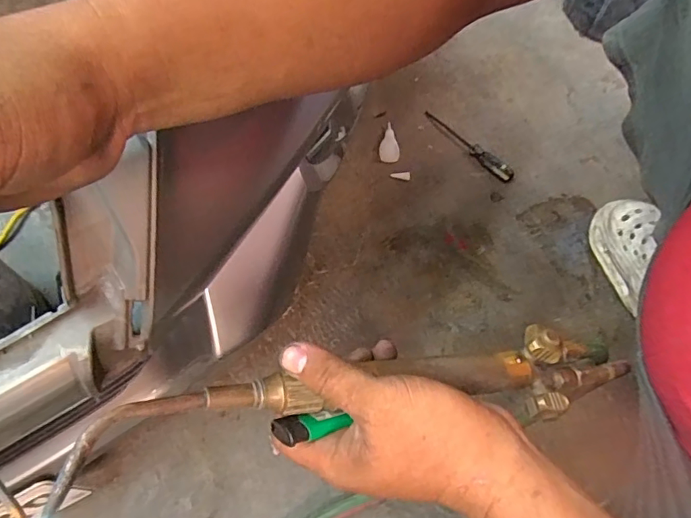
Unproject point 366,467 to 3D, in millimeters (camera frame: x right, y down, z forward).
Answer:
(10, 110, 266)

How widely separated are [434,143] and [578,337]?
1.318ft

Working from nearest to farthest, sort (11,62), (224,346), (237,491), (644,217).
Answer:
1. (11,62)
2. (224,346)
3. (237,491)
4. (644,217)

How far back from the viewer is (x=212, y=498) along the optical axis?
675mm

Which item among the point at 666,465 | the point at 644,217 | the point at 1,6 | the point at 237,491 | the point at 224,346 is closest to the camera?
the point at 666,465

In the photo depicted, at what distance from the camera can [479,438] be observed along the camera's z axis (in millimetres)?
260

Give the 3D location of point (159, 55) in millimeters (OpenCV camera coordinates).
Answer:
(-75, -82, 196)

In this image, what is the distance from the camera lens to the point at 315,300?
0.802 meters

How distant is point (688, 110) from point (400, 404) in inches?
17.64

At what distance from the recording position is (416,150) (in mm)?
913

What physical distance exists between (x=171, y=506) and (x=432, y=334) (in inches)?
17.64

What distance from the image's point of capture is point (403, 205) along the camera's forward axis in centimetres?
87.0

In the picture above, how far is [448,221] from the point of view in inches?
33.71

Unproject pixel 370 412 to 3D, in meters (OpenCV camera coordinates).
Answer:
(0.012, 0.079, 0.259)

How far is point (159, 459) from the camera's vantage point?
68.5 centimetres

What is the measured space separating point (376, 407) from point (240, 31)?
0.192m

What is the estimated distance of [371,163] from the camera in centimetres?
90.2

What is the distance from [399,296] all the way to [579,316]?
270 mm

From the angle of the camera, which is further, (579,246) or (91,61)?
(579,246)

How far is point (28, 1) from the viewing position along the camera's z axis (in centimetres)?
108.6

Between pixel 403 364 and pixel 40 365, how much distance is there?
0.254 m

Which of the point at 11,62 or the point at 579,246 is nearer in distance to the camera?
the point at 11,62

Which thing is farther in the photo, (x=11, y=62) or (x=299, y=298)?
(x=299, y=298)
